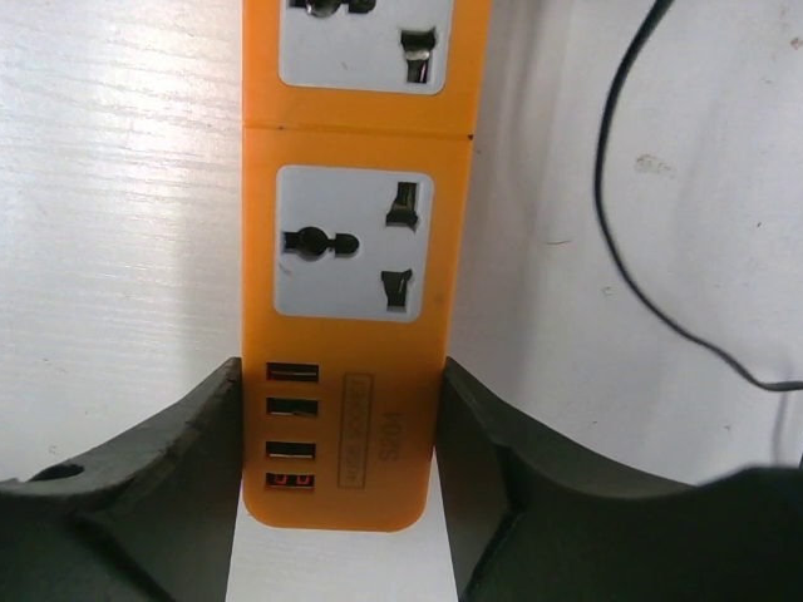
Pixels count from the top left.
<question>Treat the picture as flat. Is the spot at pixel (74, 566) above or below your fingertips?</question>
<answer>below</answer>
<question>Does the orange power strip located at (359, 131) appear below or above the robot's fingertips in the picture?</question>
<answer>above</answer>
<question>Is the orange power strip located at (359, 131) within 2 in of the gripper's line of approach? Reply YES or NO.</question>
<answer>NO</answer>
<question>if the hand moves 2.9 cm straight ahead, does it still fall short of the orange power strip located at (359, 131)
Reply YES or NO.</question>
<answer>NO</answer>
